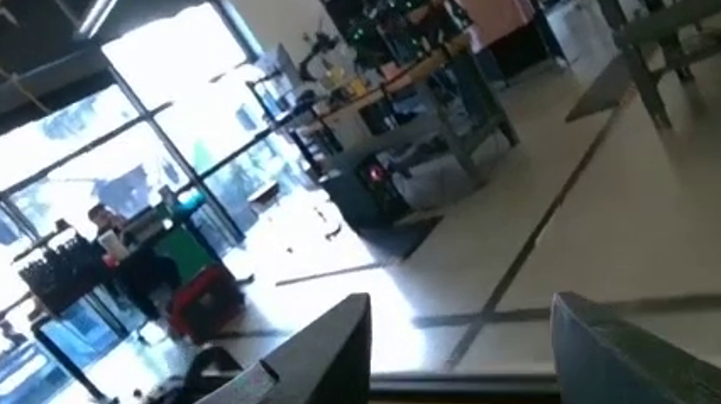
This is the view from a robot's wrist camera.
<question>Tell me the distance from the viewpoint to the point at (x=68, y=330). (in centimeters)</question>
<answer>436.0</answer>
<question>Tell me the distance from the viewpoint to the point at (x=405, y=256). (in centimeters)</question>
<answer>326.4</answer>
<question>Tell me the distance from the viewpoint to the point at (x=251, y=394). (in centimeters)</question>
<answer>6.7</answer>
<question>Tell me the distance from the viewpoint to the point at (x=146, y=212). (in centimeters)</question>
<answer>463.0</answer>
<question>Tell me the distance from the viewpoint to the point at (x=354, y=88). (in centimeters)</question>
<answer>390.3</answer>
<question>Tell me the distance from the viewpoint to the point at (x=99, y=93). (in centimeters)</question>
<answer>511.5</answer>
